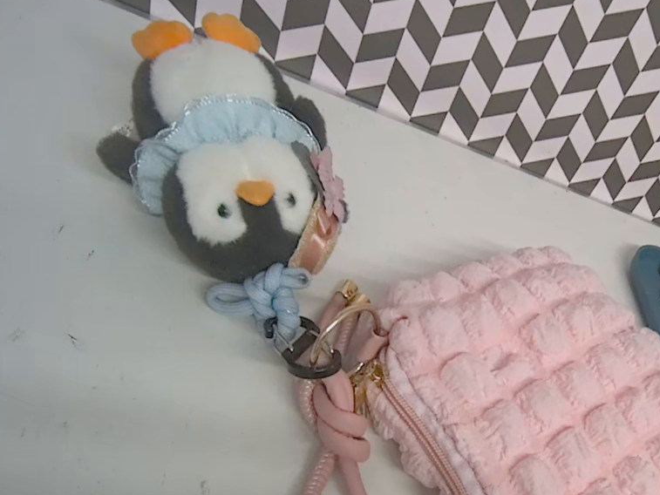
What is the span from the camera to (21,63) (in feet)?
1.21

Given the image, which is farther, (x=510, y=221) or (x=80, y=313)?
(x=510, y=221)

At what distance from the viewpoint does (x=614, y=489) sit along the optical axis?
0.794 ft

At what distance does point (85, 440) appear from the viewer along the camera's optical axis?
0.766 feet

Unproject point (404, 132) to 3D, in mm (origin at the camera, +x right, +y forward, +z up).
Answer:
(62, 469, 79)

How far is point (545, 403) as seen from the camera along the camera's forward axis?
10.51 inches

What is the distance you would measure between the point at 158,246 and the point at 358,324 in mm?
102

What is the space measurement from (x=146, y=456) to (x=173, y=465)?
10 mm

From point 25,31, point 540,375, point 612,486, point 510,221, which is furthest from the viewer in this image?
point 510,221

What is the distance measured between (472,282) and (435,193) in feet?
0.41

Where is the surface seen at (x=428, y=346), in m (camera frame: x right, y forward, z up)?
(0.048, 0.273, -0.044)

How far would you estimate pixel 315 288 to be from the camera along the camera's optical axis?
32.3cm

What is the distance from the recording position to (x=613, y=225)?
0.50 m

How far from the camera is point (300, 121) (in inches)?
11.62

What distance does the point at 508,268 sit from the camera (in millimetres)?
336

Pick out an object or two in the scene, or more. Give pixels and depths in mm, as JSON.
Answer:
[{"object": "penguin plush", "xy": [232, 188], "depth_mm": 263}]

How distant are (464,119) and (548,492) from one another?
303 mm

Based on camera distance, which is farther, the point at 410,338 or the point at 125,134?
the point at 125,134
